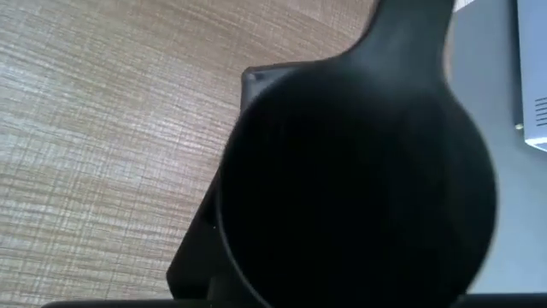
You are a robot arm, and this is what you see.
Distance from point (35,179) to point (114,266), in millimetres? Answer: 56 millimetres
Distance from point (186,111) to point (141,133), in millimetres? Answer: 27 millimetres
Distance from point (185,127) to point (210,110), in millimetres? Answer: 18 millimetres
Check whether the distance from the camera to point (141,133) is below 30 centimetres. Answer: yep
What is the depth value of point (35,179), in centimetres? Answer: 13.1 centimetres
